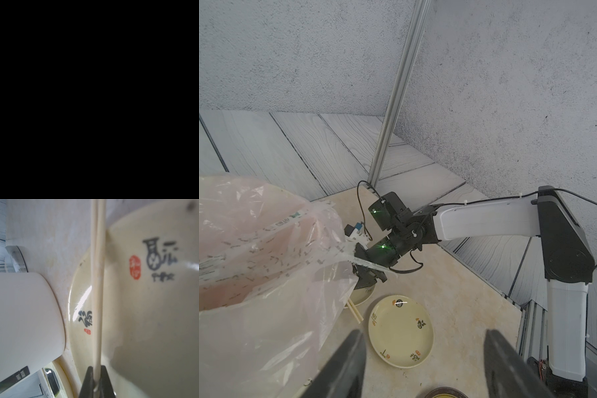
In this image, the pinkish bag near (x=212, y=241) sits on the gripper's left.
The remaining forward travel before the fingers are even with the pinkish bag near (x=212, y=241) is 167 millimeters.
